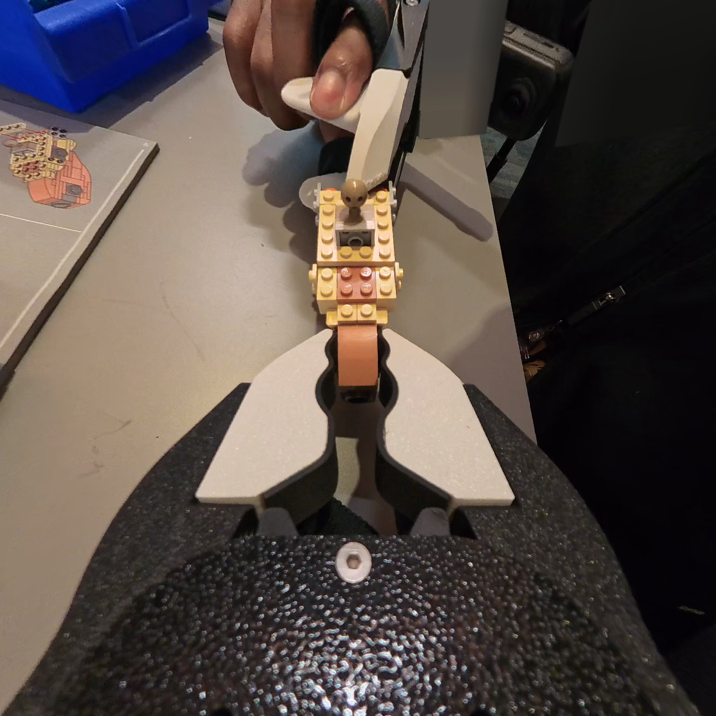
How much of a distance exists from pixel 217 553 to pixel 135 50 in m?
0.332

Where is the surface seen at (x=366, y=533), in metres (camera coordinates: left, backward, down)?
(-0.004, -0.143, 0.083)

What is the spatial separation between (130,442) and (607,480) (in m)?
0.271

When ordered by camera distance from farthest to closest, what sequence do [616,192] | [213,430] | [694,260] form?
[616,192], [694,260], [213,430]

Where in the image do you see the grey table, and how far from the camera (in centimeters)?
(174, 348), 15.9 centimeters

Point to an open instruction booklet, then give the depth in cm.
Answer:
(58,201), 17.6 cm

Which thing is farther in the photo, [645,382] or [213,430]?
[645,382]

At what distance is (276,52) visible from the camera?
0.151 meters

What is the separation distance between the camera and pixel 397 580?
0.047 meters

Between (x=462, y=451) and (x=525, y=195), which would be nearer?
(x=462, y=451)

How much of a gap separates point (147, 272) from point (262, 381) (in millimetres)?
134

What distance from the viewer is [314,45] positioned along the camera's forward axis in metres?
0.152

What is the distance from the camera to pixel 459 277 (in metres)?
0.233

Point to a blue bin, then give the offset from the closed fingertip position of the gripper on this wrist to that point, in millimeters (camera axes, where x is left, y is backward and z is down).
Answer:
[77, 46], offset (169, -39, -178)

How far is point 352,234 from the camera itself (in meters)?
0.125

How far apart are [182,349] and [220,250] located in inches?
2.85

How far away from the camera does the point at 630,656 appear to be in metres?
0.043

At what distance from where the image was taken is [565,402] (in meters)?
0.218

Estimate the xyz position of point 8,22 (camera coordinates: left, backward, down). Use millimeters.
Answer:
(194, -166, -186)

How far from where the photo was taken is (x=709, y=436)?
151 mm

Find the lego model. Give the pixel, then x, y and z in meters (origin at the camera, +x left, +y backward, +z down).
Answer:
[356, 267], at (0.001, -0.126, -0.038)
